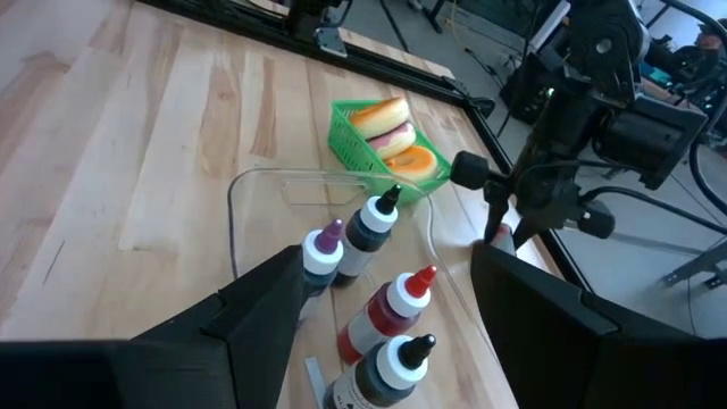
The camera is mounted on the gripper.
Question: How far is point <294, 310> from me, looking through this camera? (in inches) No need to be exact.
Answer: 4in, roughly.

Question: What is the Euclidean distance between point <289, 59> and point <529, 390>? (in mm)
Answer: Best guess: 609mm.

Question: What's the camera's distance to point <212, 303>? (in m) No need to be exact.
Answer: The depth is 0.07m.

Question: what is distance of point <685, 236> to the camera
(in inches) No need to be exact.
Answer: 128in or so.

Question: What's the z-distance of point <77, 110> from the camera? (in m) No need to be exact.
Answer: Around 0.36m.

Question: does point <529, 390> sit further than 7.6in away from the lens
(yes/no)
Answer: no

